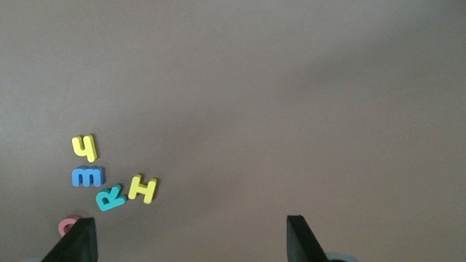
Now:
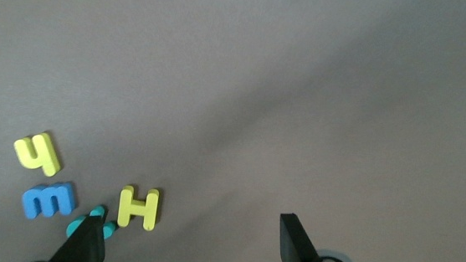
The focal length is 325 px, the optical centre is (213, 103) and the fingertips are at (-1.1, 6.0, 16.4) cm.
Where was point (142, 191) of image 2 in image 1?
[146, 178]
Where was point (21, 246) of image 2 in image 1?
[67, 201]
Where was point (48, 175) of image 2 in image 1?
[89, 161]
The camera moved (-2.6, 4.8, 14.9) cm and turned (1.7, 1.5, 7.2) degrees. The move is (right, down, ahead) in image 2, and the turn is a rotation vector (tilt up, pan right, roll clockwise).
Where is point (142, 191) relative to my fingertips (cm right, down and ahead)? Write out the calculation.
Match in image 1: (146, 178)
Lens distortion: small
Corrected for the turn = (146, 178) rotated by (-1.7, -1.5, -7.2) degrees = (147, 197)
Disparity in y = 197 - 191 = 6 px, too small to triangulate
Depth: about 25.9 cm
Right of the camera = (x - centre x) * depth / focal length = (142 - 213) * 25.9 / 325 = -5.7 cm
Down from the camera = (y - centre y) * depth / focal length = (191 - 103) * 25.9 / 325 = 7.0 cm
Offset = (right, down, depth) - fingertips = (-5.7, 7.0, 25.9) - (-1.1, 6.0, 16.4) = (-4.6, 1.0, 9.5) cm
Between the fingers? no
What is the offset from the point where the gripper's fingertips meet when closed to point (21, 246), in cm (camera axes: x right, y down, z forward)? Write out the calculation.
Match in image 1: (67, 201)
Lens distortion: small
Corrected for the turn = (67, 201) rotated by (-1.7, -1.5, -7.2) degrees = (70, 231)
Disparity in x = 70 - 21 = 49 px
Pixels from centre = 70 - 213 = -143 px
Depth = (focal length * move right - pixels from centre * move ahead) / disparity = (325 * (-2.6) - (-143) * 14.9) / 49 = (-845 - (-2130.7)) / 49 = 1285.7 / 49 = 26.2 cm
Right of the camera: about -15.8 cm
Down from the camera: about 11.6 cm
Offset = (right, down, depth) - fingertips = (-15.8, 11.6, 26.2) - (-1.1, 6.0, 16.4) = (-14.7, 5.6, 9.8) cm
Between the fingers? no
